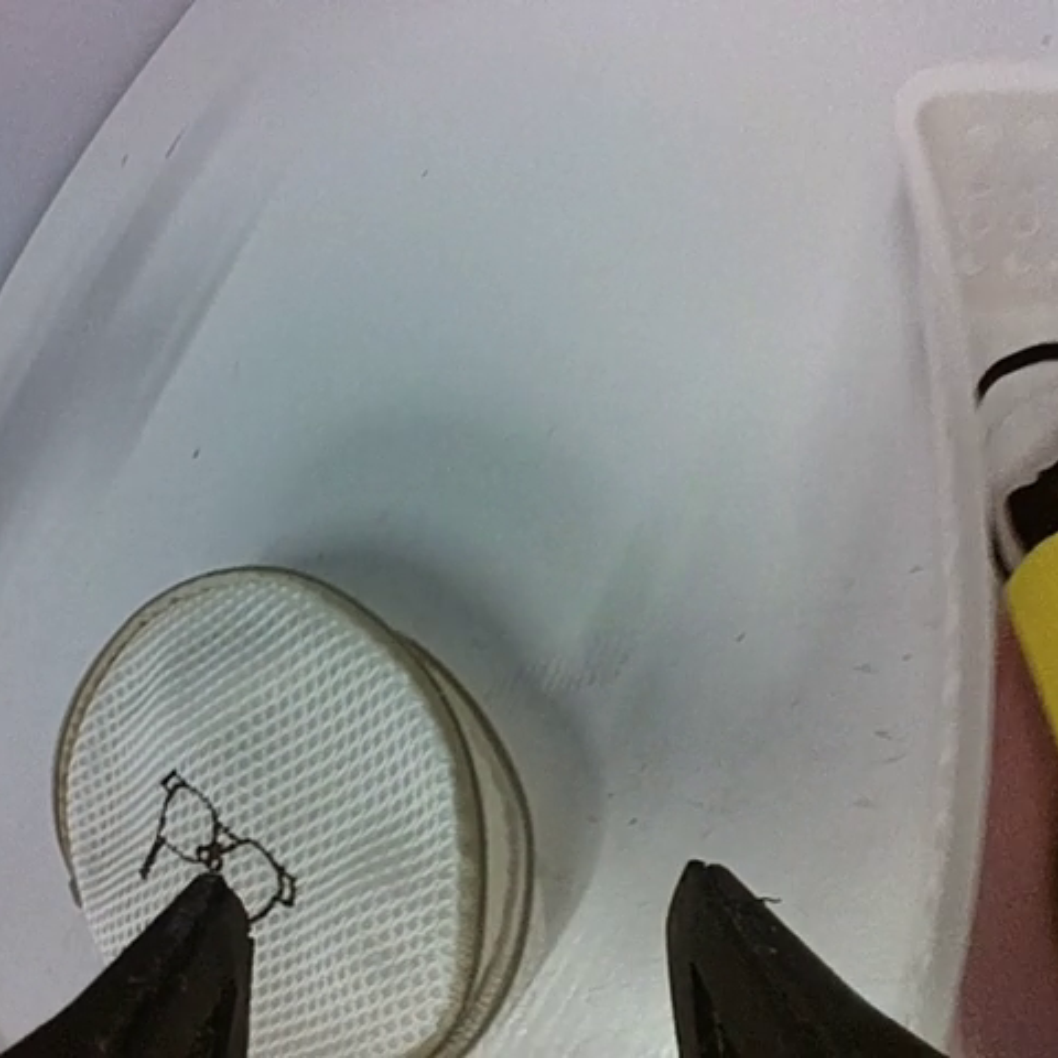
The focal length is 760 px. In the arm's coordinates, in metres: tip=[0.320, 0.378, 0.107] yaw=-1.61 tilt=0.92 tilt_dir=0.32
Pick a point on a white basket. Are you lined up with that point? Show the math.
White basket: pixel (1039, 166)
Where the gripper would land if lowered straight down: (639, 861)
Offset right in the image ≈ 0.137 m
Offset up in the image ≈ 0.143 m
Image right, in the arm's axes = (cos(yaw), sin(yaw)) = (cos(-1.61), sin(-1.61)) = (-0.039, -0.999)
Image up, in the arm's axes = (-sin(yaw), cos(yaw)) = (0.999, -0.039)
Move = offset right · image right + offset up · image up = 0.137 · (-0.039, -0.999) + 0.143 · (0.999, -0.039) = (0.138, -0.142) m
New position = tip + move = (0.320, 0.378) + (0.138, -0.142) = (0.458, 0.236) m
Distance to move = √(0.138² + (-0.142)²) = 0.198 m
Lined up (within 0.02 m)? 0.198 ≥ 0.02, so no
